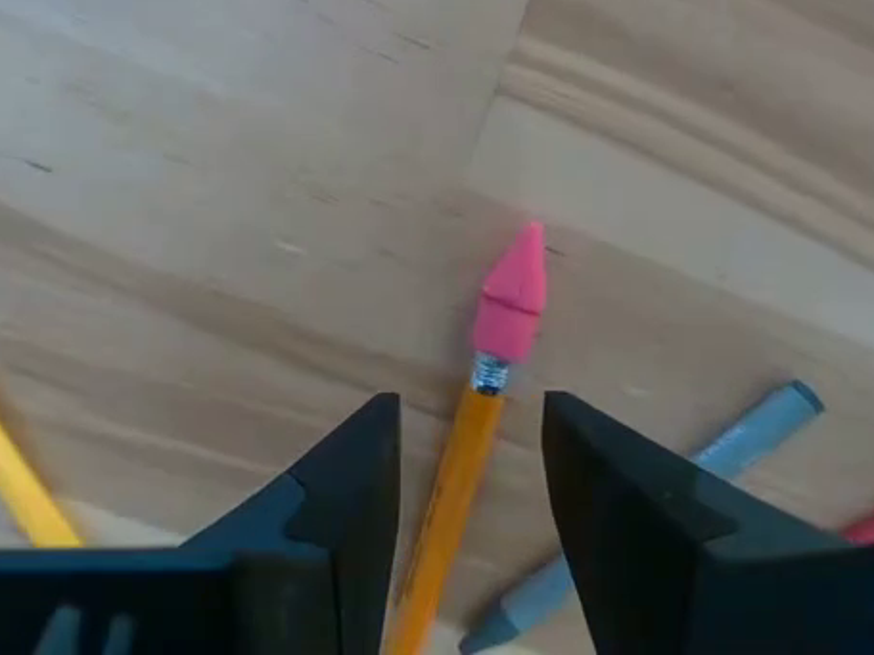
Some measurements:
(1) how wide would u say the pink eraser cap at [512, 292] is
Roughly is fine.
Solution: 1 centimetre
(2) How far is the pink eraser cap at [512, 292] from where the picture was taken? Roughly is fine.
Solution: 12 centimetres
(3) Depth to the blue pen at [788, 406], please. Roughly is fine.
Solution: 12 centimetres
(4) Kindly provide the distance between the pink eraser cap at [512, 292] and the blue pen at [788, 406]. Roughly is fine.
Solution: 6 centimetres
